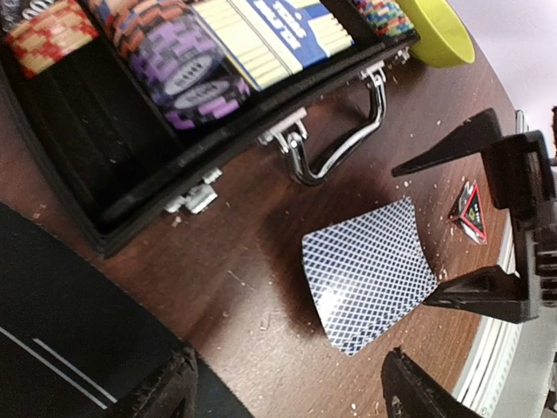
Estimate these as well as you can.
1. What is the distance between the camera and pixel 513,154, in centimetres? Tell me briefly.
The range from the camera to pixel 513,154 is 14.7cm.
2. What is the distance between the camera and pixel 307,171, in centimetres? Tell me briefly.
The range from the camera to pixel 307,171 is 15.3cm.
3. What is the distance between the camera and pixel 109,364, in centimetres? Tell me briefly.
The range from the camera to pixel 109,364 is 10.4cm.
